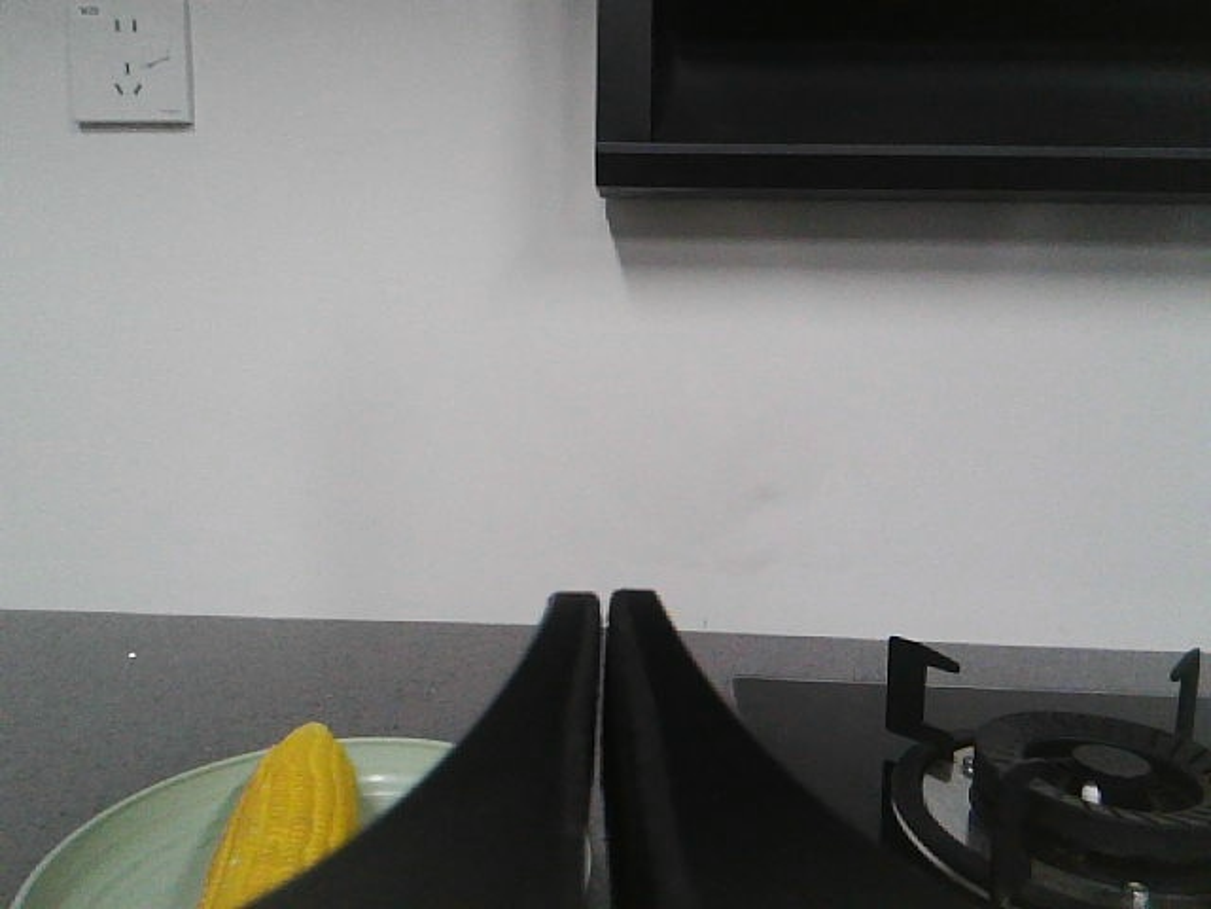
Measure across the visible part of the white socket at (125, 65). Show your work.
Actual size ≈ 8.9 cm
Opposite edges: (69, 65), (192, 65)
Size in the image = 192 - 69 = 123 px
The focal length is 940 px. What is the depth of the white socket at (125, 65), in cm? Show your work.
Depth = focal length * actual size / size in the image = 940 * 8.9 / 123 = 68.0 cm
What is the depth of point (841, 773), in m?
0.52
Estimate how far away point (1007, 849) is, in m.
0.39
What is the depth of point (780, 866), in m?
0.06
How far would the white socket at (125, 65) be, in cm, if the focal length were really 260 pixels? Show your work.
Depth = focal length * actual size / size in the image = 260 * 8.9 / 123 = 18.8 cm
